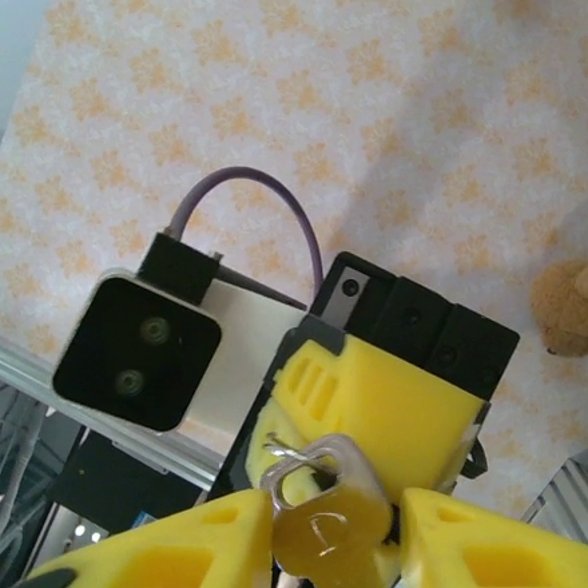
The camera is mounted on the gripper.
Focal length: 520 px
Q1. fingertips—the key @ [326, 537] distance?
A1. 0.5 centimetres.

